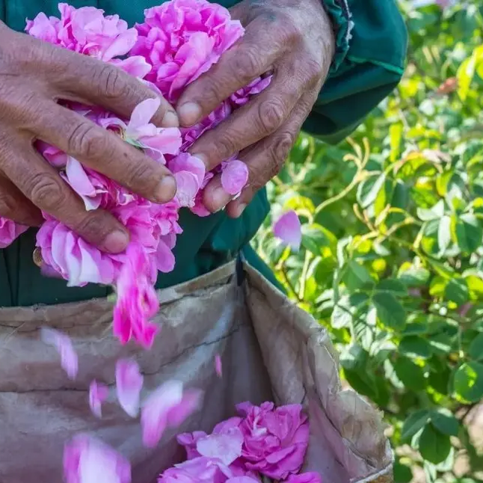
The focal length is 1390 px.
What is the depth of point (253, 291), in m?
0.927
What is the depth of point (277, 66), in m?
0.818
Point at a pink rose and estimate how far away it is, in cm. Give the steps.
Location: (273, 438)
Endpoints: (262, 403), (285, 477)
Span in the image = √((285 − 262)² + (477 − 403)²) = 77 px
Actual span ≈ 4.8 cm
Distance = focal length × actual span ÷ span in the image = 1390 × 4.8 ÷ 77 = 86.6 cm
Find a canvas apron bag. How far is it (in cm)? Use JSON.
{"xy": [34, 410], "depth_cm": 84.3}
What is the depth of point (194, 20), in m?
0.772
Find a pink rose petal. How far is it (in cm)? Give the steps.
Location: (167, 410)
Endpoints: (142, 437), (190, 389)
Span in the image = √((190 − 142)² + (437 − 389)²) = 68 px
Actual span ≈ 4.2 cm
Distance = focal length × actual span ÷ span in the image = 1390 × 4.2 ÷ 68 = 85.9 cm
